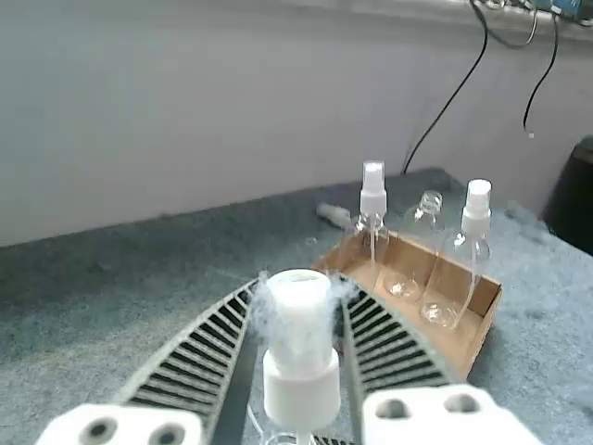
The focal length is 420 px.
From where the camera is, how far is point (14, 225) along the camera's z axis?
42.3 cm

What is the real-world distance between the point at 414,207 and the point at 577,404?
330 mm

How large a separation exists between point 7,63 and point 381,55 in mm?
433

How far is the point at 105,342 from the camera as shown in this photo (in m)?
0.341

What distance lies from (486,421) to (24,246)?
1.555 ft

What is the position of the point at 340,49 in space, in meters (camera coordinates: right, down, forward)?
(0.056, -0.218, 0.535)

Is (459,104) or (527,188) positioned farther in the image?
(527,188)

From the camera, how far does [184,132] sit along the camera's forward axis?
476 mm

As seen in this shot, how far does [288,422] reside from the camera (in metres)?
0.136

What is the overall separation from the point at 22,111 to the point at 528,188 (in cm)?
102.6

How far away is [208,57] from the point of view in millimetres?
451

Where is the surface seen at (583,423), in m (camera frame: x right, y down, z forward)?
(0.231, 0.163, 0.334)

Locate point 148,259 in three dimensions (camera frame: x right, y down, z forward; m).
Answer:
(-0.154, 0.040, 0.436)

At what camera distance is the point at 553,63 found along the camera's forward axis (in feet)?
2.673

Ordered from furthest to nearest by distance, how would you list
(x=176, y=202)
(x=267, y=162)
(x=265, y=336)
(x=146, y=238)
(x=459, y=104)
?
(x=459, y=104), (x=267, y=162), (x=176, y=202), (x=146, y=238), (x=265, y=336)

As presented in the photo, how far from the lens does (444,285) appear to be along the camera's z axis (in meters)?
0.415

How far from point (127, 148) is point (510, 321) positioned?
0.440 metres

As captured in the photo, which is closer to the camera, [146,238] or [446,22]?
[146,238]

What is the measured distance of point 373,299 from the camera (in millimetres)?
112

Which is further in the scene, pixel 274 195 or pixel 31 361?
pixel 274 195

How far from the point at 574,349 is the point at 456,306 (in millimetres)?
118

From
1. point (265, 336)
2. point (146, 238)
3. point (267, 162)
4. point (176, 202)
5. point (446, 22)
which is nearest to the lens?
point (265, 336)

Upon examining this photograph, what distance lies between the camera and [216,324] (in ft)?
0.377
